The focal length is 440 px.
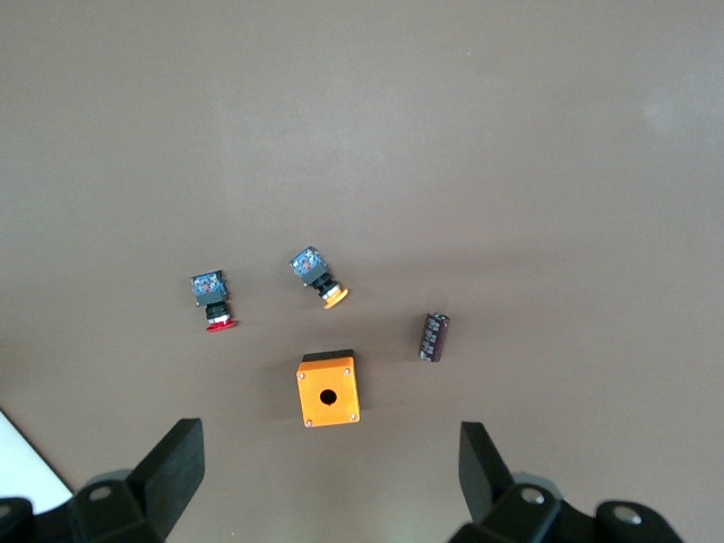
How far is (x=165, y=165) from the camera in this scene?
570 millimetres

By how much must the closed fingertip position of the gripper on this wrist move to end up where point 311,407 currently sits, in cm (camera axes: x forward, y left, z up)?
(40.3, 5.8, -11.5)

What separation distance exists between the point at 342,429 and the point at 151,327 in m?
0.31

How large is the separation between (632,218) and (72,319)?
782mm

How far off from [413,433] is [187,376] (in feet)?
1.11

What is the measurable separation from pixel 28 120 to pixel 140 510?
0.64 meters

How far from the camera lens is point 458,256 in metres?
0.59

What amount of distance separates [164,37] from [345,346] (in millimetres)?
462

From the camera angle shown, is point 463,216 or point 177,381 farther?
point 177,381

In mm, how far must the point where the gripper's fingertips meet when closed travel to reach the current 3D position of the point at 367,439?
513

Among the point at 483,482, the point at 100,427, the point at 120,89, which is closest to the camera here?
the point at 483,482

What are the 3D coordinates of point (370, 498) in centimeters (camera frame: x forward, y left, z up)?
(66.0, -0.9, -34.1)

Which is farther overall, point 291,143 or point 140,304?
point 140,304

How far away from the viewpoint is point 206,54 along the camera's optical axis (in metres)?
0.55

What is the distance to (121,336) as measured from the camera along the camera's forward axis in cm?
61.3

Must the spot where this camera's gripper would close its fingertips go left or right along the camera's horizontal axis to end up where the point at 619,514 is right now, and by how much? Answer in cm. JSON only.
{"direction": "right", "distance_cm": 6.7}

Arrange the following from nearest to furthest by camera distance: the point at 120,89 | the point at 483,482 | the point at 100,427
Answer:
1. the point at 483,482
2. the point at 120,89
3. the point at 100,427

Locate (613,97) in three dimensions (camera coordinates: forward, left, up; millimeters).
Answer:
(556, -319, 225)

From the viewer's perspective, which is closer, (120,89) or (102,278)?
(120,89)

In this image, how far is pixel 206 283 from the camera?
22.66 inches

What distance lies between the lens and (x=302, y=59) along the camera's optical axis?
54.7cm

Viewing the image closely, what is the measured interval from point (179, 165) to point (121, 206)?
9.7 cm

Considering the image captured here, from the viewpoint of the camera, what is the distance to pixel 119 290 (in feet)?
1.97

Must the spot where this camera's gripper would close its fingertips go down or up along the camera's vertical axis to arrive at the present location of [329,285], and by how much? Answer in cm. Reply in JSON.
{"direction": "up", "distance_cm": 4.4}

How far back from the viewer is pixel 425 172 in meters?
0.57

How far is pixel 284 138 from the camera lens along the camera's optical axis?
1.852 ft

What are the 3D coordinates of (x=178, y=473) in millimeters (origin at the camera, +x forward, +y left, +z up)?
(129, 55, -59)
